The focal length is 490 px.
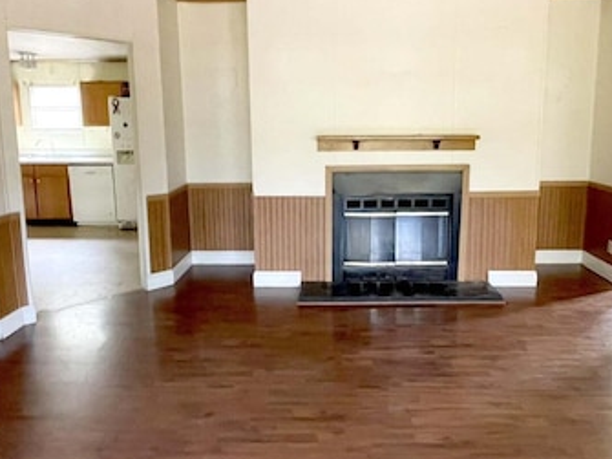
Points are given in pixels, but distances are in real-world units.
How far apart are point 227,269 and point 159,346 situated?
1.77 m

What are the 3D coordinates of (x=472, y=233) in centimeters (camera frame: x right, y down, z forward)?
(147, 2, 429)

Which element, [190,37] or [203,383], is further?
[190,37]

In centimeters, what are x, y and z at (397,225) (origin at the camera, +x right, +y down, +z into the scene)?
(82, -5, 432)

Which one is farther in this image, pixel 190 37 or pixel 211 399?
pixel 190 37

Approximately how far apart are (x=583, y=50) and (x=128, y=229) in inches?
231

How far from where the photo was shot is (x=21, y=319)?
3703 mm

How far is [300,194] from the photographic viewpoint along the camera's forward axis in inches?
170

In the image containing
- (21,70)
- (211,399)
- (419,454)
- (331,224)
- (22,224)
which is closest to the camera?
(419,454)

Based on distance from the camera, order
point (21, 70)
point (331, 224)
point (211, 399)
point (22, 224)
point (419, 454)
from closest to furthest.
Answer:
point (419, 454) < point (211, 399) < point (22, 224) < point (331, 224) < point (21, 70)

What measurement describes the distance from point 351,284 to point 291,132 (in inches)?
56.2

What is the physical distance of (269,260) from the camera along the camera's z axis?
14.7 ft

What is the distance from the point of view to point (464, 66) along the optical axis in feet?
13.2

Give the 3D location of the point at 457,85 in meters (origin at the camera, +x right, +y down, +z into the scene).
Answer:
(1.30, -1.24, 4.06)

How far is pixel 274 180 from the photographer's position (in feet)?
14.1

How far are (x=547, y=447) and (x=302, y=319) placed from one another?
6.15ft

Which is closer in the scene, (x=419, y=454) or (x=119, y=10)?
(x=419, y=454)

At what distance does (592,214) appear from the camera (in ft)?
15.5

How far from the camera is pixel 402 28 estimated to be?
3976 millimetres

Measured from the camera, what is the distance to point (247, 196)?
5.10m

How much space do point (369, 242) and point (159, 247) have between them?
1.88m

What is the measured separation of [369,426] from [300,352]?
2.87 ft

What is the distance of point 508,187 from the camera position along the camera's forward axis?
4.21 m
